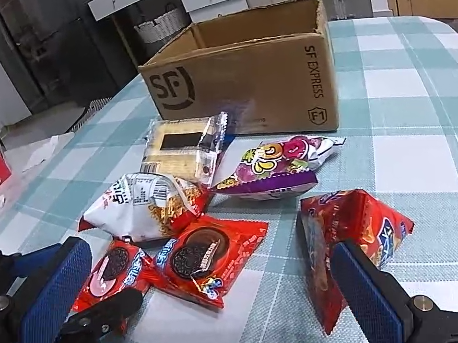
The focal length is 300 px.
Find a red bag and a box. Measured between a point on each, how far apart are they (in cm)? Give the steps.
Red bag: at (198, 264), depth ~ 20.9 cm
Box: at (262, 65), depth ~ 29.1 cm
Gap in the image plane ~ 18.6 cm
Depth gap = 29.1 - 20.9 = 8.2 cm
Distance = sqrt(gap in the image plane**2 + depth gap**2) = sqrt(18.6**2 + 8.2**2) = 20.3 cm
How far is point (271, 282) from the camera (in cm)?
21.0
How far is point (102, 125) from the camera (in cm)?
54.5
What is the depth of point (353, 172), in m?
0.264
